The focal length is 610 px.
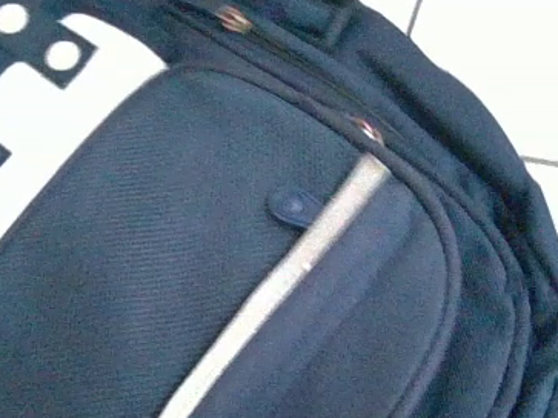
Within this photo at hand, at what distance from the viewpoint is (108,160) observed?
0.24 meters

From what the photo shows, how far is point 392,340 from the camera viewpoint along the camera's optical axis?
18.6 centimetres

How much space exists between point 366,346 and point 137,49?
159mm

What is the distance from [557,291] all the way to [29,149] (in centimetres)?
20.5

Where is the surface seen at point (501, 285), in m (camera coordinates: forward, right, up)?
(0.197, 0.069, -0.024)

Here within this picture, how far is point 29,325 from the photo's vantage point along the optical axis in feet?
0.70

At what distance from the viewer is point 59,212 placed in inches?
9.13

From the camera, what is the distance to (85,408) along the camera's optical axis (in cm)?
19.7

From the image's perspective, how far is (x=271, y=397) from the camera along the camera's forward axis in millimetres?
184

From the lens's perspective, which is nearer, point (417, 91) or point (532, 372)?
point (532, 372)

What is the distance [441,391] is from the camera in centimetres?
18.5

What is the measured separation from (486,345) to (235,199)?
0.313ft

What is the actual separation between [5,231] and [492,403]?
18.8 centimetres

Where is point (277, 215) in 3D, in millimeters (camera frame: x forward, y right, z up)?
(212, -1, -3)

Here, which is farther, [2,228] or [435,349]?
[2,228]

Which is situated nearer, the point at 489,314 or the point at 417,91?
the point at 489,314

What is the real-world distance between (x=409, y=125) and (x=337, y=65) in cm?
4.2

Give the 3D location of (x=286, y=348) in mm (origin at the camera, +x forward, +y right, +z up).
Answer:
(189, 2, -44)

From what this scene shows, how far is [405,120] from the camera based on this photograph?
24.7 cm

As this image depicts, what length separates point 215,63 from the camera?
0.823 feet

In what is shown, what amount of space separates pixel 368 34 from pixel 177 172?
0.11 m
